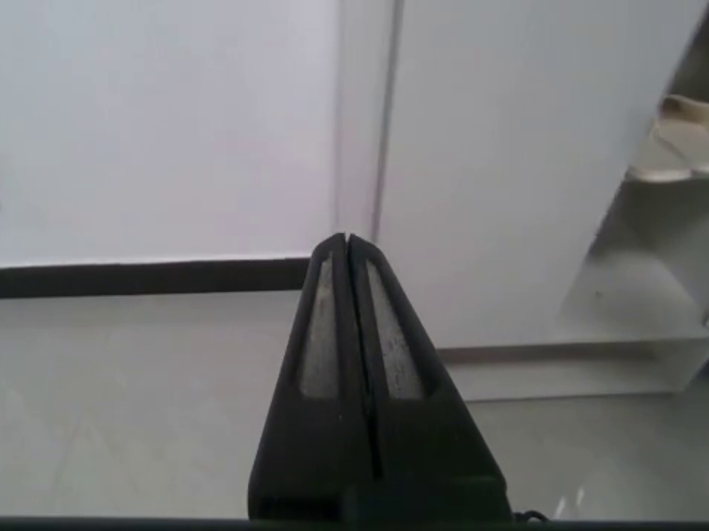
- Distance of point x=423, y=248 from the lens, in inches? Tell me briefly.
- In camera coordinates, point x=423, y=248 has a depth of 18.5 inches.
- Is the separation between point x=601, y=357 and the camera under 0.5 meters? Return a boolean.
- False
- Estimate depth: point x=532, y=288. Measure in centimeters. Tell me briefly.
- In this image, the depth of point x=532, y=288 is roughly 53.6 centimeters.
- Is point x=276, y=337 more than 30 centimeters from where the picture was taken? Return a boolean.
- True
